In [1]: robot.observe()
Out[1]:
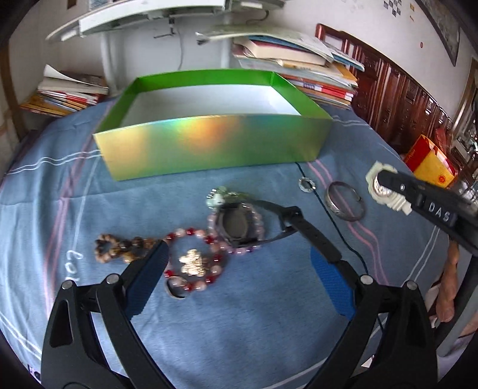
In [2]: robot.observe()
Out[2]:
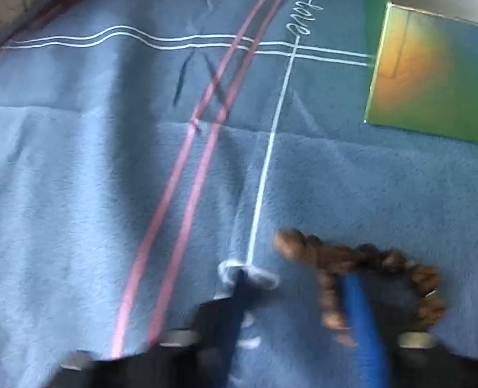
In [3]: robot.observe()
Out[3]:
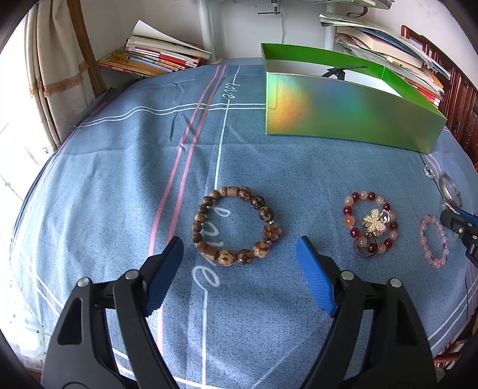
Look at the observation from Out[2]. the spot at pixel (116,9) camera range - 318 millimetres
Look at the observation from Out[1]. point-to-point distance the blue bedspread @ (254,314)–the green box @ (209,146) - 166 millimetres
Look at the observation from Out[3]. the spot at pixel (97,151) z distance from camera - 218 millimetres
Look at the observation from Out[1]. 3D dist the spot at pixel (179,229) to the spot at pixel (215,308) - 80 millimetres
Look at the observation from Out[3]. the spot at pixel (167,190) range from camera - 160 millimetres
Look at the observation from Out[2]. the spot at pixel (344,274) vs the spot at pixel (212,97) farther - The spot at pixel (212,97)
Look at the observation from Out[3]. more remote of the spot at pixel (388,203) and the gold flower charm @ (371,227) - The spot at pixel (388,203)
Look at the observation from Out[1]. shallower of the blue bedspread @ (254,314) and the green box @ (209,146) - The blue bedspread
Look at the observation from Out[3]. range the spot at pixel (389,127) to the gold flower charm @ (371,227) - 137 millimetres
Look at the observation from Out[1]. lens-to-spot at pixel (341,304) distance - 61 millimetres
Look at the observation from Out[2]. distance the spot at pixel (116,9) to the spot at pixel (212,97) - 222 millimetres
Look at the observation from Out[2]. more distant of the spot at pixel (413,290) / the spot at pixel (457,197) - The spot at pixel (457,197)
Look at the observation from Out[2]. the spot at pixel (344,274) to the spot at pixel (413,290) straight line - 31 millimetres
